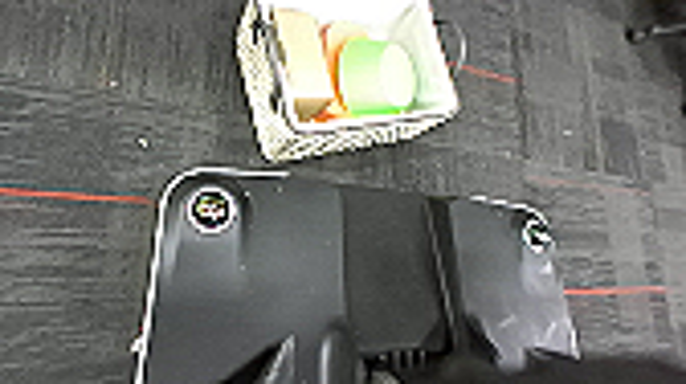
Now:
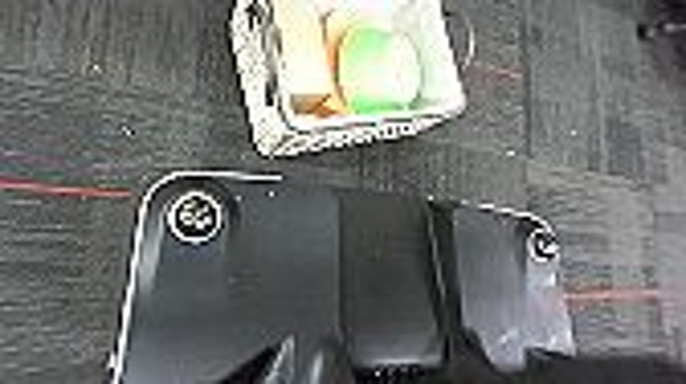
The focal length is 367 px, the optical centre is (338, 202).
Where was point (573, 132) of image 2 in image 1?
[567, 133]
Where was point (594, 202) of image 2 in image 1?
[593, 200]
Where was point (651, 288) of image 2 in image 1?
[655, 283]
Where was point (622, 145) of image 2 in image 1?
[617, 143]
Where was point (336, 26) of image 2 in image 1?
[336, 37]
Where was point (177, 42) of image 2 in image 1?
[187, 58]
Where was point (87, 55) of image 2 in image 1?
[105, 72]
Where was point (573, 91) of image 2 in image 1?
[566, 94]
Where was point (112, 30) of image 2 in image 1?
[127, 49]
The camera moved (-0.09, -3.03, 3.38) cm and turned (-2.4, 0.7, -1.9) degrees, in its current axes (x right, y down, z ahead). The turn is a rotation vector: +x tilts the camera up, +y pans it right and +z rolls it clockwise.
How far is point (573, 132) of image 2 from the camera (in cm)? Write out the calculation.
In image 1: (567, 133)
Lens distortion: small
Corrected for the turn = (567, 133) rotated by (2.4, -0.7, 1.9) degrees = (565, 125)
Parallax in x = 565 - 573 = -8 px, too small to triangulate
Estimated depth: about 115.1 cm
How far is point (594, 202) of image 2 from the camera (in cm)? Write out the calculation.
In image 1: (593, 200)
Lens distortion: small
Corrected for the turn = (593, 200) rotated by (2.4, -0.7, 1.9) degrees = (587, 193)
Parallax in y = 193 - 202 = -9 px, too small to triangulate
Estimated depth: about 115.2 cm
